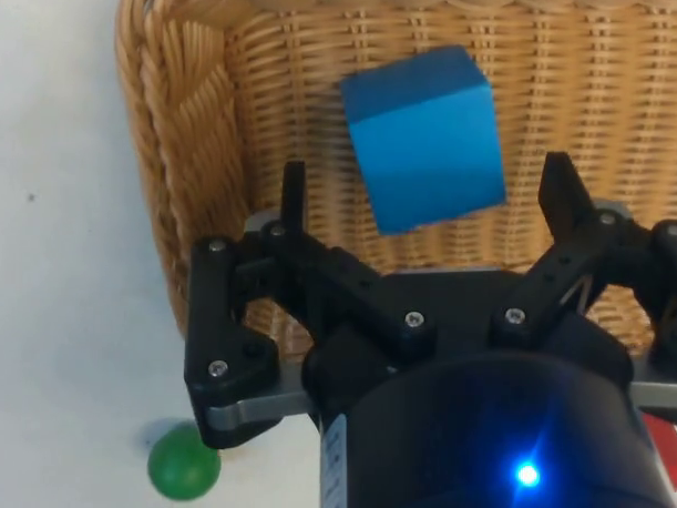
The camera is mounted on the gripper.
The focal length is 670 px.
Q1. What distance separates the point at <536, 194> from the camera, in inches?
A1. 12.4 inches

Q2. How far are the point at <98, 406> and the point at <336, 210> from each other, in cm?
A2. 20.5 centimetres

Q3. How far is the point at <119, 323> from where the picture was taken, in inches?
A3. 14.6 inches

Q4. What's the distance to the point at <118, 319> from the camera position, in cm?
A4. 36.8 centimetres

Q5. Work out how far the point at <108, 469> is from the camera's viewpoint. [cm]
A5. 44.6 centimetres

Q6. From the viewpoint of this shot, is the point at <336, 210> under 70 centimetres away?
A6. yes

